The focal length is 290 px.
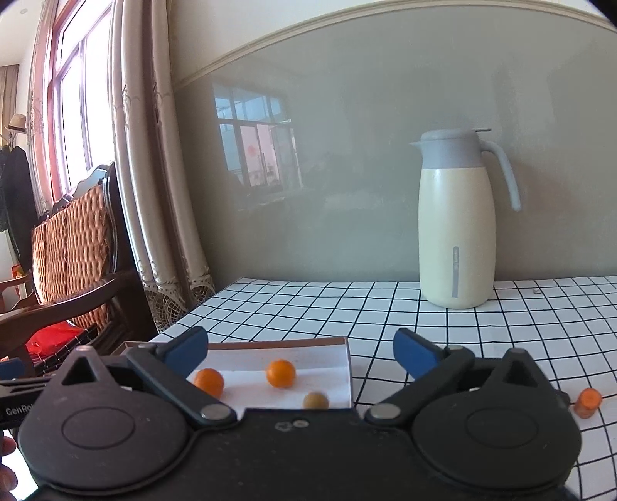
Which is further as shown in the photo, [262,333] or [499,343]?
[262,333]

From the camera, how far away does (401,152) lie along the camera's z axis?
1.535 feet

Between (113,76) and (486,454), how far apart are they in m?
0.883

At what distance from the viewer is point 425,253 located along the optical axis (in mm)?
415

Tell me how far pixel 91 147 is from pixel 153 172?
90.0 centimetres

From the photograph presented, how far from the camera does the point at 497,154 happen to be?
0.323 meters

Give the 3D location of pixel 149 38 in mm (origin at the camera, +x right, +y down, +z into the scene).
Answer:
(-398, -582, 494)

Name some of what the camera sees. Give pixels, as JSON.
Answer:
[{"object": "shallow white cardboard tray", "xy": [344, 360]}]

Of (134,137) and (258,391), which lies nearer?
(258,391)

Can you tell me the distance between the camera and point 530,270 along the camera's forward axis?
1.376 ft

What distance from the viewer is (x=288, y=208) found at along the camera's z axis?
60.0 centimetres

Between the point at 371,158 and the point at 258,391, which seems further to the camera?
the point at 371,158

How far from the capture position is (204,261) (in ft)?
2.303

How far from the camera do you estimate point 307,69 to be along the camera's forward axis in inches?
18.99

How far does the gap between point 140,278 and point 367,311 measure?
1.870 feet

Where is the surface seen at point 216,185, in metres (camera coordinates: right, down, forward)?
(-0.208, -0.186, 0.660)

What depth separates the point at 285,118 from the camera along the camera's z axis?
537 mm

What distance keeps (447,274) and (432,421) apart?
1.249ft
